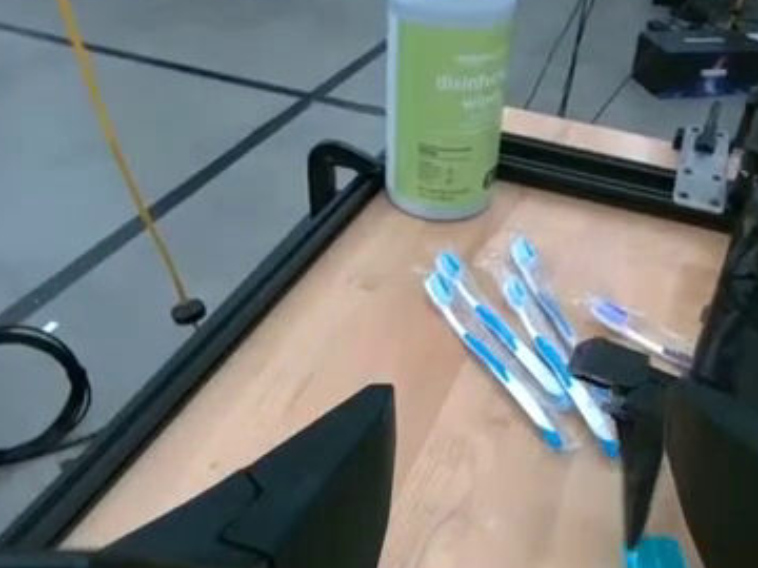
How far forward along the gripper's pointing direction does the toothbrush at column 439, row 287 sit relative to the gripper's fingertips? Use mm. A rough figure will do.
around 419 millimetres

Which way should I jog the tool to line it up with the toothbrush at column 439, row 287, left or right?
left

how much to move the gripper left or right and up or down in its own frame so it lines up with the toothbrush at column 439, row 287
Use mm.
32 millimetres to the left, 132 millimetres down

